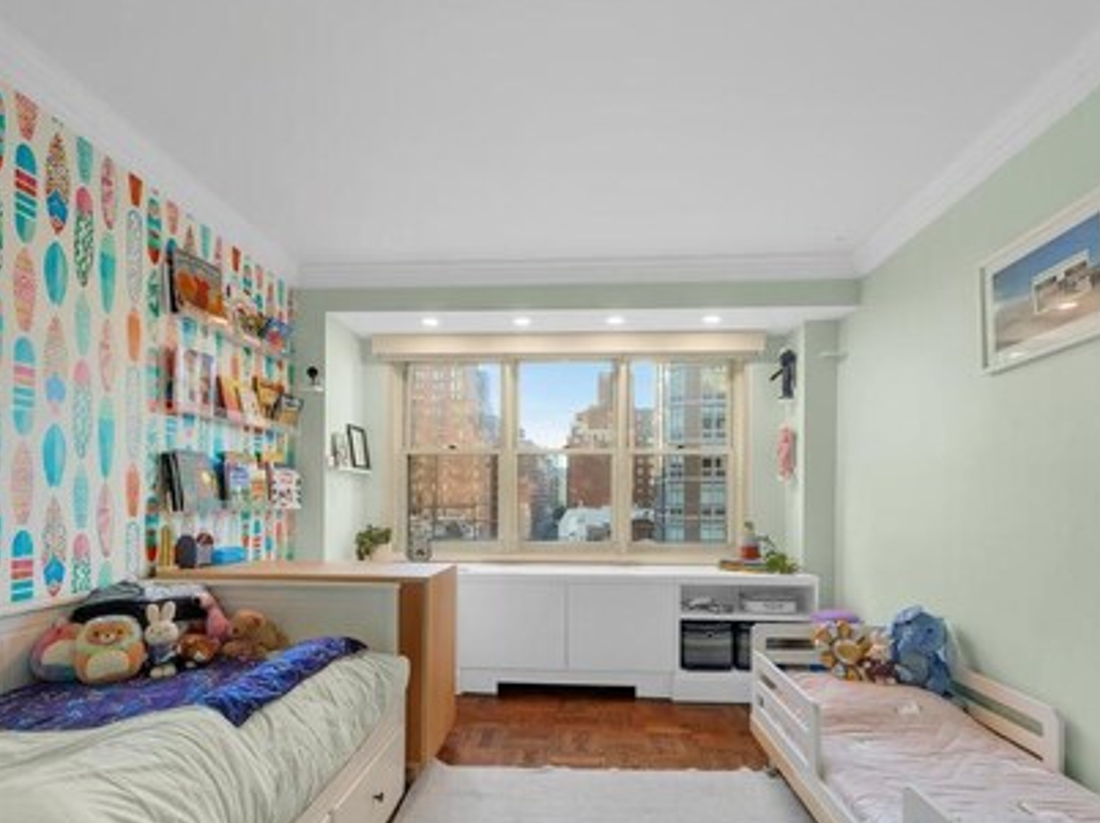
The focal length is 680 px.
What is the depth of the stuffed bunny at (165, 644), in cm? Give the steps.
Edge pixels: (157, 602), (168, 676)
Physical size ≈ 24.1 cm
Apparent size = √((168 − 157)² + (676 − 602)²) = 75 px
Depth = focal length × physical size ÷ apparent size = 680 × 24.1 ÷ 75 = 218.5 cm
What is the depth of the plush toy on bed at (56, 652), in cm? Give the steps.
Edge pixels: (58, 622), (58, 682)
Physical size ≈ 18.4 cm
Apparent size = 682 − 622 = 60 px
Depth = focal length × physical size ÷ apparent size = 680 × 18.4 ÷ 60 = 208.5 cm
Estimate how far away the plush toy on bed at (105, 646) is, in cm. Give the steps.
Edge pixels: (72, 652), (146, 652)
Physical size ≈ 22.7 cm
Apparent size = 146 − 72 = 74 px
Depth = focal length × physical size ÷ apparent size = 680 × 22.7 ÷ 74 = 208.6 cm
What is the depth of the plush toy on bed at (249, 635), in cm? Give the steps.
Edge pixels: (220, 640), (287, 640)
Physical size ≈ 24.5 cm
Apparent size = 287 − 220 = 67 px
Depth = focal length × physical size ÷ apparent size = 680 × 24.5 ÷ 67 = 248.7 cm
